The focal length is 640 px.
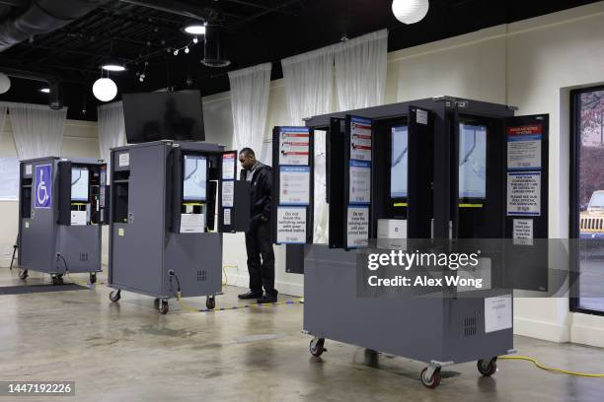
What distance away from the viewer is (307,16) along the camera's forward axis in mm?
7840

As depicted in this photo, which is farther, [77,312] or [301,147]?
[77,312]

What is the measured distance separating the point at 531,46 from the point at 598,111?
834mm

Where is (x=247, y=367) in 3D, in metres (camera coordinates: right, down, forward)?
(-0.39, 1.18, 4.54)

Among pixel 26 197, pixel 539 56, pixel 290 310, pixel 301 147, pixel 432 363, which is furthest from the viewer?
pixel 26 197

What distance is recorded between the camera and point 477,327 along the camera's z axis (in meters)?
4.19

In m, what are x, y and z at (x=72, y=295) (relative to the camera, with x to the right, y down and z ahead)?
(-2.91, 1.19, 8.09)

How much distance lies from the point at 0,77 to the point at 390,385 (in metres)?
8.56

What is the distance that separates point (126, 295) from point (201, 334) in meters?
2.74

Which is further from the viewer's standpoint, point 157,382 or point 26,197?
point 26,197

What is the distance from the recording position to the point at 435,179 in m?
3.99

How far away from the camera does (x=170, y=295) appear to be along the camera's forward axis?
21.7ft

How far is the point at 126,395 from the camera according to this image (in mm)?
3814

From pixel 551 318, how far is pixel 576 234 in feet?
2.56

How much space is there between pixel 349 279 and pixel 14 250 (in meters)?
8.61

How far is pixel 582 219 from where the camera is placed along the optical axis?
5.69 metres

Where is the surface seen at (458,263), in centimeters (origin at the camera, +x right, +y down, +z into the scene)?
(101, 40, 412)

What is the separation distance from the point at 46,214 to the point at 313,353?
5.69 metres

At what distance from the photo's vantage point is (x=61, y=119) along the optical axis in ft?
41.5

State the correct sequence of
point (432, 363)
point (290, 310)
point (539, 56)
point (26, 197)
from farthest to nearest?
1. point (26, 197)
2. point (290, 310)
3. point (539, 56)
4. point (432, 363)

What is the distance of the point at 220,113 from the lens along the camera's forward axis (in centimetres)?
991

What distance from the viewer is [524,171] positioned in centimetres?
430
